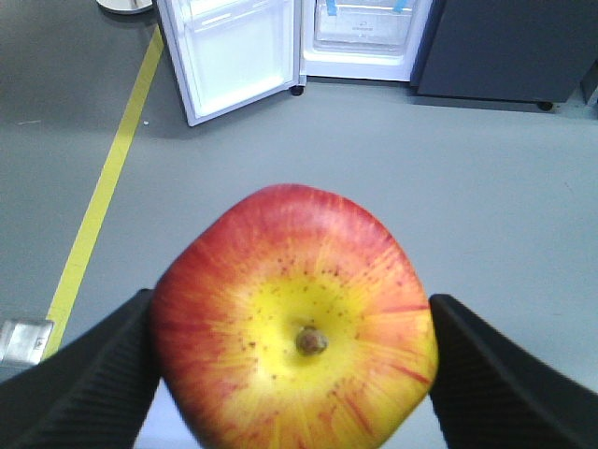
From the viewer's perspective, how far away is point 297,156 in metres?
1.405

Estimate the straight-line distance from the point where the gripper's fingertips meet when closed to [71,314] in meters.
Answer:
1.181

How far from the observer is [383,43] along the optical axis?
1.491m

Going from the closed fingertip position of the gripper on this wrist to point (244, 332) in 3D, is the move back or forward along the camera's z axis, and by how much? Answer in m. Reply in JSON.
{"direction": "back", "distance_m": 0.019}

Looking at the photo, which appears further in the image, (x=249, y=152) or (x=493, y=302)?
(x=249, y=152)

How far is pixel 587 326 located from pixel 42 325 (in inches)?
52.15

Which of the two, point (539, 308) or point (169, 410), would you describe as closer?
point (169, 410)

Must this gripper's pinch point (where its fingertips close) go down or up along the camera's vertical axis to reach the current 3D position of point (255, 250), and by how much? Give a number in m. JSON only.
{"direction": "up", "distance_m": 0.021}

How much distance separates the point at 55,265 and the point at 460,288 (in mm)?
1047

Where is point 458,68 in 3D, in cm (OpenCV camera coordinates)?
(48.5, -42.7, 140.0)

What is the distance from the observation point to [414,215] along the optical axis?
1298 mm

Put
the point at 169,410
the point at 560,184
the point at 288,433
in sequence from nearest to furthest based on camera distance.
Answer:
1. the point at 288,433
2. the point at 169,410
3. the point at 560,184

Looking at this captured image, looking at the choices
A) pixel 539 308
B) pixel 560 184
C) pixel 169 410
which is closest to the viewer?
pixel 169 410

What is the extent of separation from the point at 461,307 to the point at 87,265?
1.251 m

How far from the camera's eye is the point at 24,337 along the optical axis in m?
1.107

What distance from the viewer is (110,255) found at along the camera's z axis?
1.222 meters

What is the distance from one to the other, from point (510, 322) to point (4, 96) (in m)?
1.675

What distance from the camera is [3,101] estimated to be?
1.522 m

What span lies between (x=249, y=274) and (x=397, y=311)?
3.6 cm

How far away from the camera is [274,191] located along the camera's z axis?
121mm

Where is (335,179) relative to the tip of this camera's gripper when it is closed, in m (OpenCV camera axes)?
(0.113, -0.121, 1.242)

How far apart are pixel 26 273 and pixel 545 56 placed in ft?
5.063

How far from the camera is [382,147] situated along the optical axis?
1.428 m

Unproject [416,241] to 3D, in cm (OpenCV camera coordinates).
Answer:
(32.2, 8.7, 125.3)

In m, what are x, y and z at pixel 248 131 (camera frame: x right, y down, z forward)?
(-0.157, -0.248, 1.457)

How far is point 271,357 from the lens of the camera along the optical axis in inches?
3.98

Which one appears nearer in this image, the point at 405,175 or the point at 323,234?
the point at 323,234
